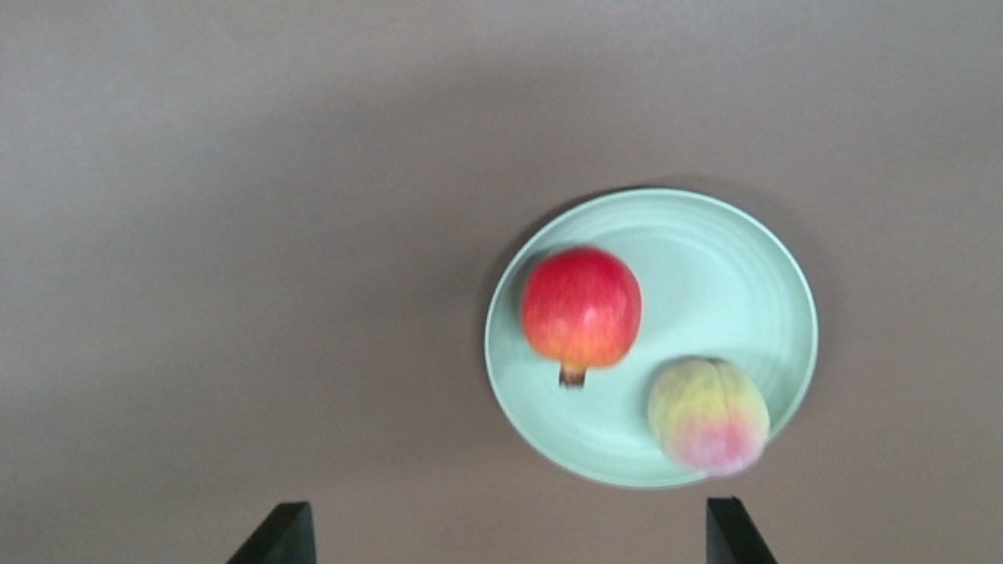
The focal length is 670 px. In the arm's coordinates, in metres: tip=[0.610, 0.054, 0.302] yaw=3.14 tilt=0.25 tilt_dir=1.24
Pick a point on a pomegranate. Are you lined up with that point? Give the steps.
Pomegranate: at (582, 298)
Going straight down, the gripper lands at: (568, 210)
Gap right in the image ~ 0.011 m
Gap up in the image ~ -0.036 m
Image right, in the arm's axes = (cos(yaw), sin(yaw)) = (cos(3.14), sin(3.14)) = (-1.000, 0.002)
Image up, in the arm's axes = (-sin(yaw), cos(yaw)) = (-0.002, -1.000)
Move = gap right * image right + gap up * image up = 0.011 * (-1.000, 0.002) + (-0.036) * (-0.002, -1.000) = (-0.011, 0.036) m
New position = tip + move = (0.610, 0.054) + (-0.011, 0.036) = (0.599, 0.090) m
Distance to move = sqrt((-0.011)**2 + 0.036**2) = 0.038 m
Lined up (within 0.02 m)? 0.038 >= 0.02, so no
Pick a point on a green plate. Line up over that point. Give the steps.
Green plate: at (725, 289)
Going straight down, the gripper lands at: (568, 210)
Gap right in the image ~ 0.106 m
Gap up in the image ~ -0.058 m
Image right, in the arm's axes = (cos(yaw), sin(yaw)) = (cos(3.14), sin(3.14)) = (-1.000, 0.002)
Image up, in the arm's axes = (-sin(yaw), cos(yaw)) = (-0.002, -1.000)
Move = gap right * image right + gap up * image up = 0.106 * (-1.000, 0.002) + (-0.058) * (-0.002, -1.000) = (-0.106, 0.058) m
New position = tip + move = (0.610, 0.054) + (-0.106, 0.058) = (0.504, 0.112) m
Distance to move = sqrt((-0.106)**2 + 0.058**2) = 0.121 m
Lined up to begin with (within 0.02 m)? 0.121 >= 0.02, so no
